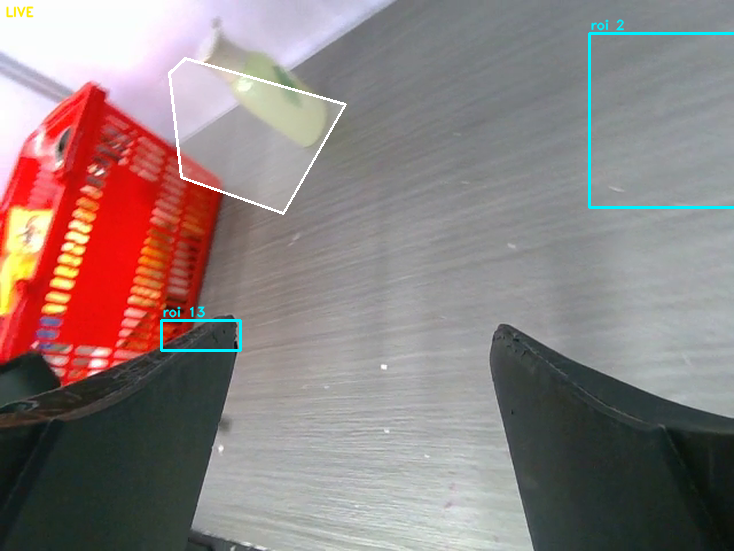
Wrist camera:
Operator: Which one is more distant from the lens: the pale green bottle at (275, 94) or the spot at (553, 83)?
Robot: The pale green bottle at (275, 94).
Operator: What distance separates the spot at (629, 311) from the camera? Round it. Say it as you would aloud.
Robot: Thirty-three centimetres.
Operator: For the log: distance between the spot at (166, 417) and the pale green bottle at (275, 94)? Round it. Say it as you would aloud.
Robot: Fifty-five centimetres.
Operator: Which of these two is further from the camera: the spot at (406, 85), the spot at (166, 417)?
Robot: The spot at (406, 85).
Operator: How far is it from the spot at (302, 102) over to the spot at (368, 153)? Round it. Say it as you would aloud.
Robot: Thirteen centimetres.
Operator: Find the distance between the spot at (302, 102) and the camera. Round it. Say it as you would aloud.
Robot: Sixty centimetres.
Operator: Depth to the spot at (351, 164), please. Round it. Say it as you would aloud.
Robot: Fifty-eight centimetres.
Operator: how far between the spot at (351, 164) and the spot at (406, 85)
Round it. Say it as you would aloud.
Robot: Twelve centimetres.
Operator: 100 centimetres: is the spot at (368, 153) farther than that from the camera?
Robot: No.
